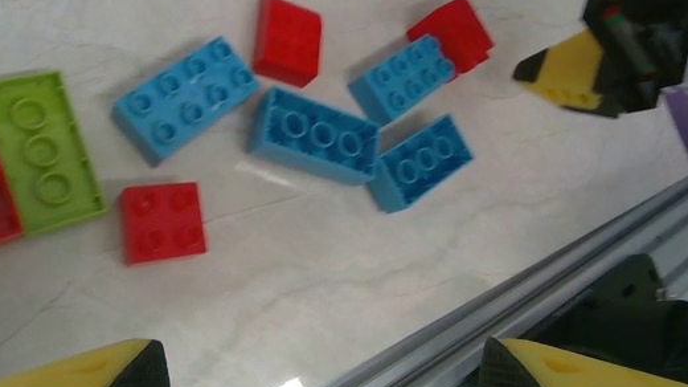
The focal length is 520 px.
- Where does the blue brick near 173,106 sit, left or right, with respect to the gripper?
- Left.
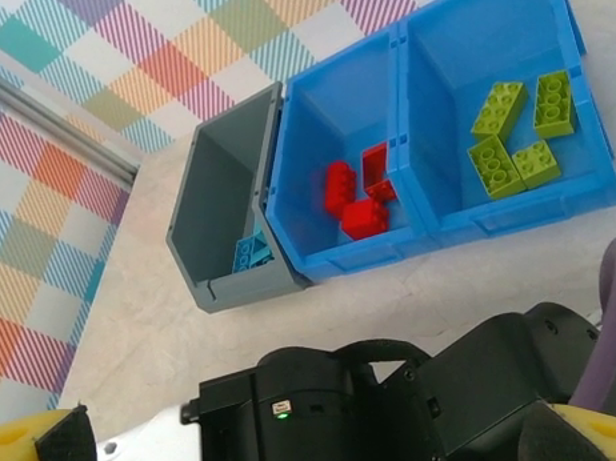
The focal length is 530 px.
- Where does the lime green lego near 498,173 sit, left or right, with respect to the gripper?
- Right.
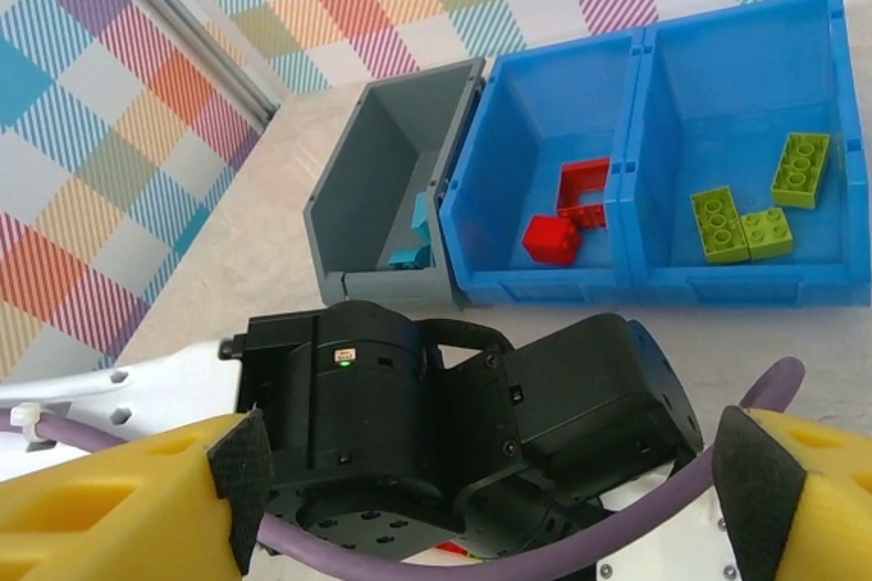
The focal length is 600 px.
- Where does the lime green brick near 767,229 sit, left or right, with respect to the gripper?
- Right.
